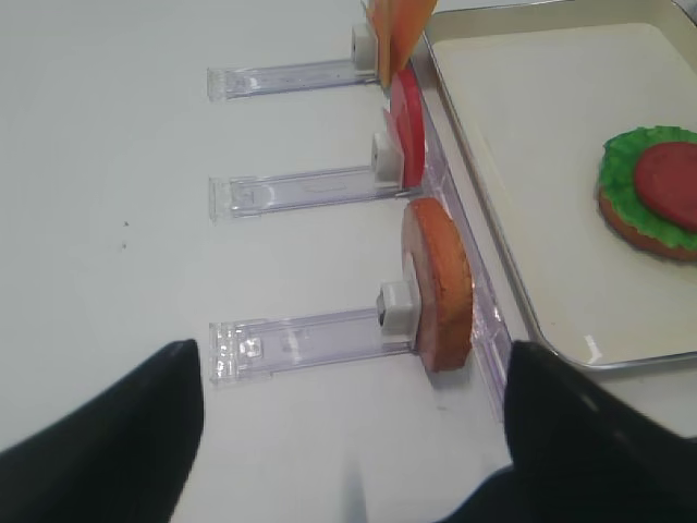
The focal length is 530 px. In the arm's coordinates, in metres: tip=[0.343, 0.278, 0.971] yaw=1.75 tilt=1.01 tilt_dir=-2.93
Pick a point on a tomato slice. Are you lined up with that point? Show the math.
Tomato slice: pixel (667, 168)
Where the gripper would land if it went straight down: (369, 507)
Error right in the image ~ 0.187 m
Error up in the image ~ 0.174 m
Image right, in the arm's axes = (cos(yaw), sin(yaw)) = (cos(1.75), sin(1.75)) = (-0.178, 0.984)
Image up, in the arm's axes = (-sin(yaw), cos(yaw)) = (-0.984, -0.178)
Move = error right * image right + error up * image up = 0.187 * (-0.178, 0.984) + 0.174 * (-0.984, -0.178) = (-0.205, 0.153) m
Goal = tip + move = (0.343, 0.278) + (-0.205, 0.153) = (0.138, 0.431) m
Length of the move = sqrt((-0.205)**2 + 0.153**2) = 0.256 m
Lined up (within 0.02 m)? 0.256 >= 0.02, so no
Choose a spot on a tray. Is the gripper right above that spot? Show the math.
Tray: pixel (542, 81)
Where the gripper would land if it went straight down: (369, 507)
Error right in the image ~ 0.143 m
Error up in the image ~ 0.290 m
Image right, in the arm's axes = (cos(yaw), sin(yaw)) = (cos(1.75), sin(1.75)) = (-0.178, 0.984)
Image up, in the arm's axes = (-sin(yaw), cos(yaw)) = (-0.984, -0.178)
Move = error right * image right + error up * image up = 0.143 * (-0.178, 0.984) + 0.290 * (-0.984, -0.178) = (-0.311, 0.089) m
Goal = tip + move = (0.343, 0.278) + (-0.311, 0.089) = (0.032, 0.367) m
Length of the move = sqrt((-0.311)**2 + 0.089**2) = 0.323 m
Lined up (within 0.02 m)? 0.323 >= 0.02, so no
